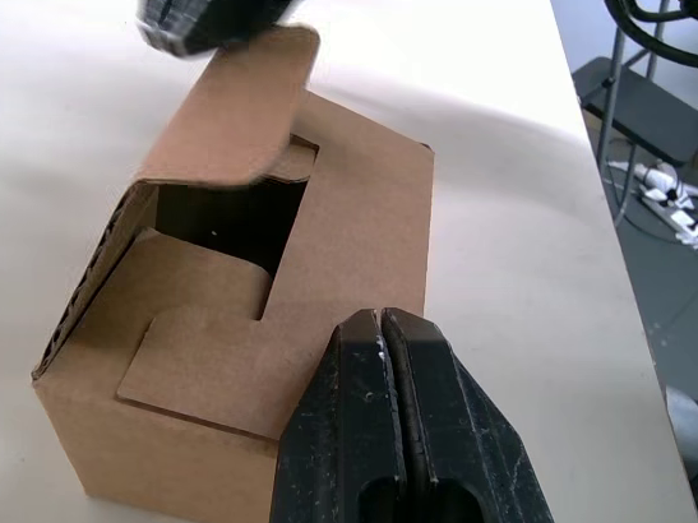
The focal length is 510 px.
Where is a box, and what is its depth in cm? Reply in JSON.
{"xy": [144, 405], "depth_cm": 8.6}
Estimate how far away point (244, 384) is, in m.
0.088
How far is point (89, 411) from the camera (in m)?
0.088
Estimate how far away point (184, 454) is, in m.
0.092
